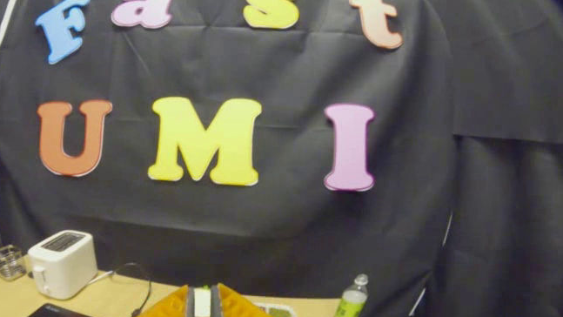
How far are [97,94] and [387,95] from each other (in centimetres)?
101.3

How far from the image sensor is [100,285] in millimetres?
618

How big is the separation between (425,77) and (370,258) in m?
0.76

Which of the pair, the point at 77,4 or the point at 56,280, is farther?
the point at 77,4

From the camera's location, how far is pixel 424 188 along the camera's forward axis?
92.7 cm

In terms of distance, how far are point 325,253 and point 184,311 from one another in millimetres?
875

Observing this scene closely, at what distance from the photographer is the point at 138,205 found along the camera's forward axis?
2.712 feet

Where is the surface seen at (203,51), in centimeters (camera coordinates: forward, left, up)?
(87.4, 24.4, 42.2)

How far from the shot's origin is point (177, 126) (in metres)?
0.87

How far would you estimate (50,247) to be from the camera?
0.51 metres

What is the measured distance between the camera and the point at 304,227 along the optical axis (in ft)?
2.91

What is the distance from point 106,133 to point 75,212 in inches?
13.75

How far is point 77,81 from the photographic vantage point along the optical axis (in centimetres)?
77.3

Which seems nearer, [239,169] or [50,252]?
[50,252]

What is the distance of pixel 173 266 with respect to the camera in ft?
2.75

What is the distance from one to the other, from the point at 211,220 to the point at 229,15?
818 millimetres

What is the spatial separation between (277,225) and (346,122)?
1.445 feet

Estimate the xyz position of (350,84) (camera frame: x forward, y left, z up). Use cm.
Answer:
(91.7, -24.8, 28.5)

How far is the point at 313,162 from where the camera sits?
2.944ft

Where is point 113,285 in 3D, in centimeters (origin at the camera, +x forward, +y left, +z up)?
(63.8, 47.6, -43.3)
